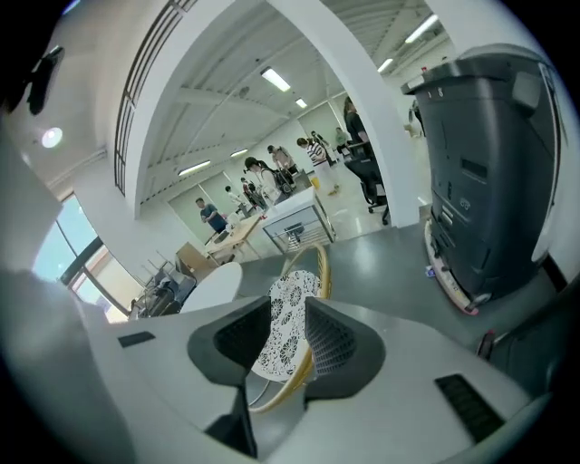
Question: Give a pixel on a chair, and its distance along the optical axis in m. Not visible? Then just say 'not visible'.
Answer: [294, 308], 0.529 metres

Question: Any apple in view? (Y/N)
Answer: N.

